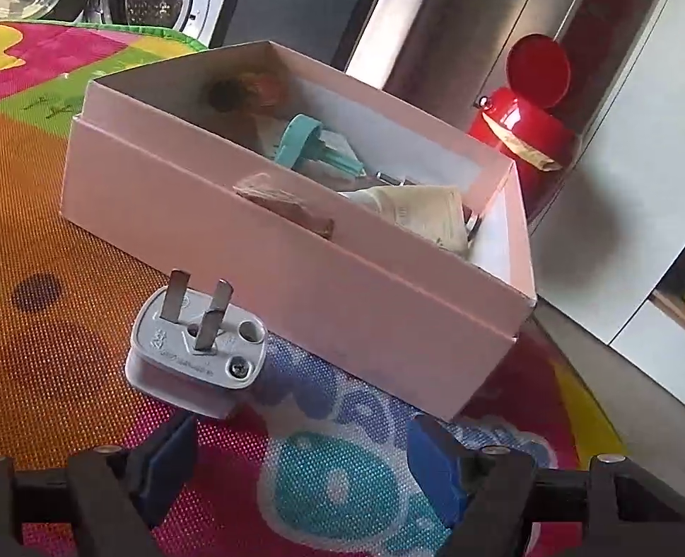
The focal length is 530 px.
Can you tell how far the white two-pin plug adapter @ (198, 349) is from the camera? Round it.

6 inches.

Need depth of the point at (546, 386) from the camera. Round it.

11 inches.

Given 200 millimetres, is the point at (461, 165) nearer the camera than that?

No.

